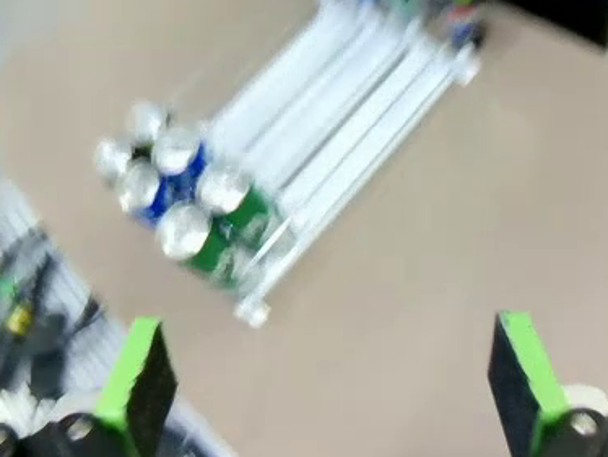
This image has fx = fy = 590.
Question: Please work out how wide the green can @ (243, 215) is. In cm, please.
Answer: It's about 4.8 centimetres across.

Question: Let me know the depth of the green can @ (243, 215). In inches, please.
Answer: Roughly 20.2 inches from the viewpoint.

